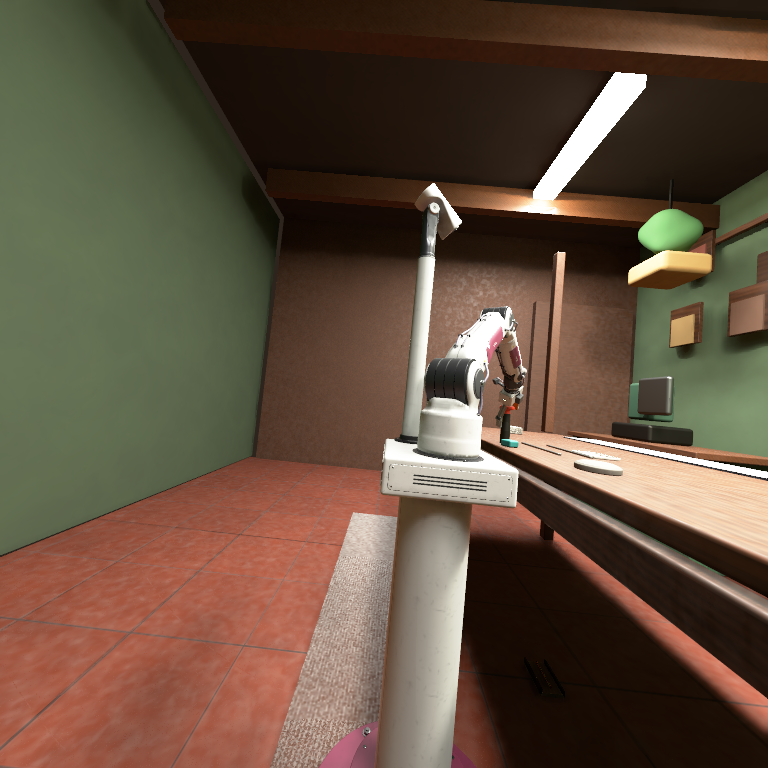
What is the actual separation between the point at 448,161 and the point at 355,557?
376.1 centimetres

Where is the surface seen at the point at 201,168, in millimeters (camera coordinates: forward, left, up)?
(2918, 1691, 1996)

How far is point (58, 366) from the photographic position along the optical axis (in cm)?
183.7

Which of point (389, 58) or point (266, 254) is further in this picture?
point (266, 254)

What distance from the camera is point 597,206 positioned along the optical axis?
3.473 metres

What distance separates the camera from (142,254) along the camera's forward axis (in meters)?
2.352

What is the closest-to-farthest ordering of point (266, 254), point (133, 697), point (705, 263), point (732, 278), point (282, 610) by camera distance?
point (133, 697) → point (282, 610) → point (705, 263) → point (732, 278) → point (266, 254)

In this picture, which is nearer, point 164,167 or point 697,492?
point 697,492

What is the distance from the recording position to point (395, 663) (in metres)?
0.675

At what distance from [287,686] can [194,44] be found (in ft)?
13.146

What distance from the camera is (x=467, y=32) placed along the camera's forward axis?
1912mm

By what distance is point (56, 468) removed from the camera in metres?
1.881

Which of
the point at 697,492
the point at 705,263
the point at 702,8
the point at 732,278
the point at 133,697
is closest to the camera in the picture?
the point at 697,492

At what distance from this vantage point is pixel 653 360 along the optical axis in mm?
4138

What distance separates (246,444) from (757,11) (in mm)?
5788

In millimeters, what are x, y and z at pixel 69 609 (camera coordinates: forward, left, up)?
(1317, 1315, -943)

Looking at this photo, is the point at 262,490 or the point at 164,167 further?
the point at 262,490

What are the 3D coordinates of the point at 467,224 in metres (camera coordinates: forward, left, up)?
(4.397, -1.166, 2.226)

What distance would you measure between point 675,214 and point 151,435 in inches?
199.77

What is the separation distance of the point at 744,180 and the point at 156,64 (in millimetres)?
5378

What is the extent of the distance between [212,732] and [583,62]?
11.945ft

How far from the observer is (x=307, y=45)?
2028 mm

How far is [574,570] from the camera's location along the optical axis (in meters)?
2.085
